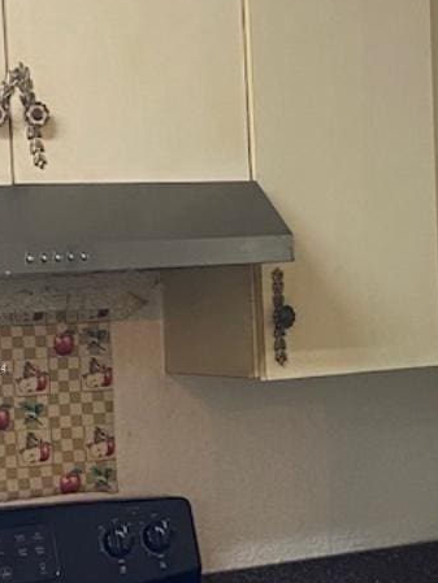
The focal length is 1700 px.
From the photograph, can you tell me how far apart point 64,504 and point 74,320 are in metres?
0.30

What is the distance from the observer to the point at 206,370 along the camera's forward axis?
104 inches

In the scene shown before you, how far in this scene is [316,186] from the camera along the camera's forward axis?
258 centimetres

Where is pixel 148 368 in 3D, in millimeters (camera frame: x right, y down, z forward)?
(-115, 125, 2776)

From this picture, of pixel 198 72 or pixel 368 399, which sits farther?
pixel 368 399

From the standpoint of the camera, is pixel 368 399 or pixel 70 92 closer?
pixel 70 92

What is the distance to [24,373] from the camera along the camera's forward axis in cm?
268

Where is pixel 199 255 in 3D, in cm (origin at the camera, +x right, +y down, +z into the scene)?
(-3, -5, 235)

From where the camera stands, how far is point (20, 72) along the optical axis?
2.35 meters

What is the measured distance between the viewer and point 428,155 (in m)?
2.69

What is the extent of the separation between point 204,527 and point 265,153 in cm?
66

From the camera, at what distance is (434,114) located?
8.93ft

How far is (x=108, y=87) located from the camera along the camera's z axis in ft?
7.93

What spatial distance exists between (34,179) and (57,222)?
0.10 meters

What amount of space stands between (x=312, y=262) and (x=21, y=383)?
0.50 meters

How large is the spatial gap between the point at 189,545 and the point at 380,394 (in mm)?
514

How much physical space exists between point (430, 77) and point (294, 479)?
2.38 ft

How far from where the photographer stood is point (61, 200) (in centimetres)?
234

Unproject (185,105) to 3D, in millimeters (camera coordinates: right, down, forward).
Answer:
(-49, -269, 2479)

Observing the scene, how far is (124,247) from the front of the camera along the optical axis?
2.31 m

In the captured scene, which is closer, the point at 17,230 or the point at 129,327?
the point at 17,230
